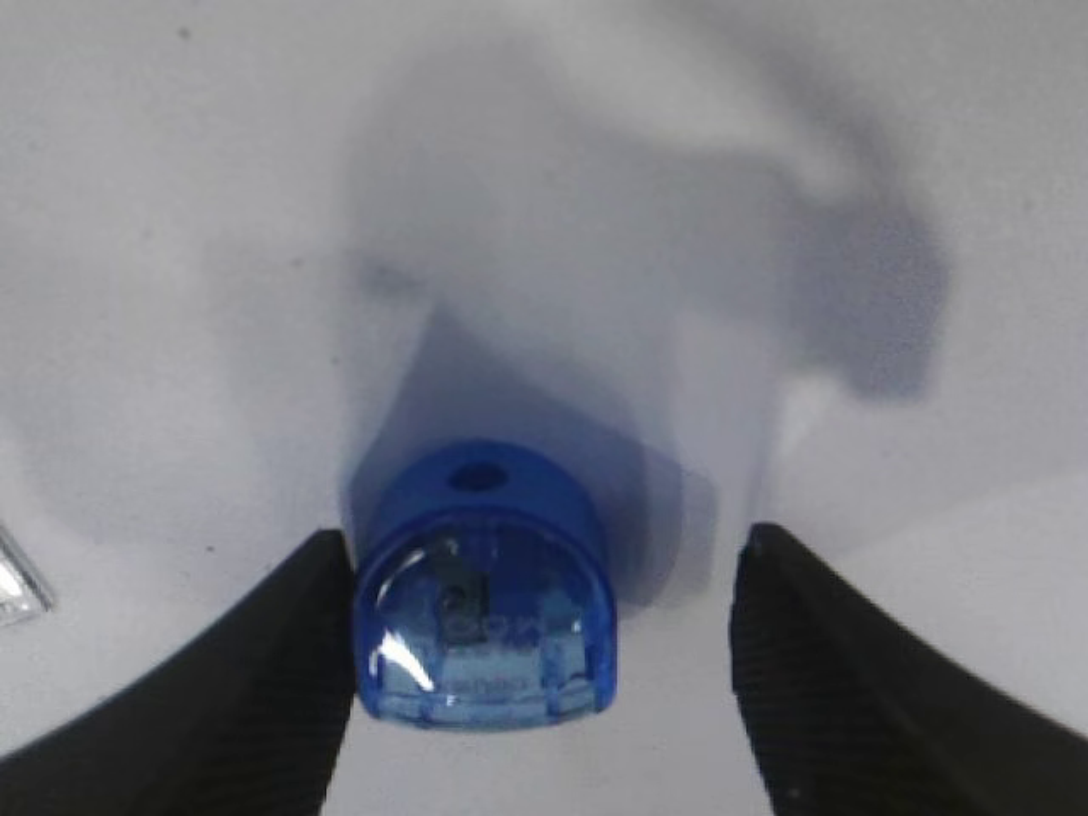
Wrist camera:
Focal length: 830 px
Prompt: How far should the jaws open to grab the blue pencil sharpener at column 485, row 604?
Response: Approximately 3 centimetres.

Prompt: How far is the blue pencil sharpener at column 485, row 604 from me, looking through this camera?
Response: Approximately 11 centimetres.

